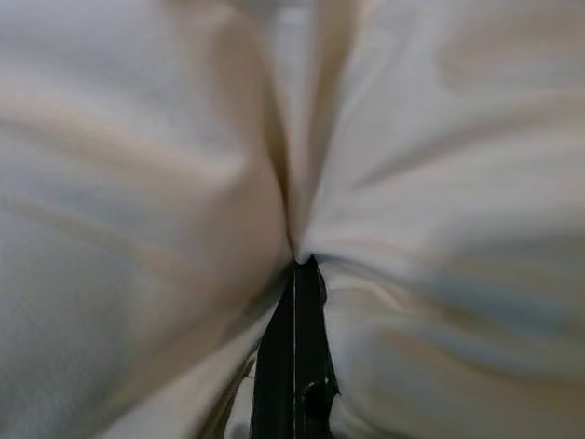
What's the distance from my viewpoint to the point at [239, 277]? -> approximately 7.8 cm
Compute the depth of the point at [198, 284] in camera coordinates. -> approximately 7.4 cm
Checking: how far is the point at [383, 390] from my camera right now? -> approximately 6.4 cm
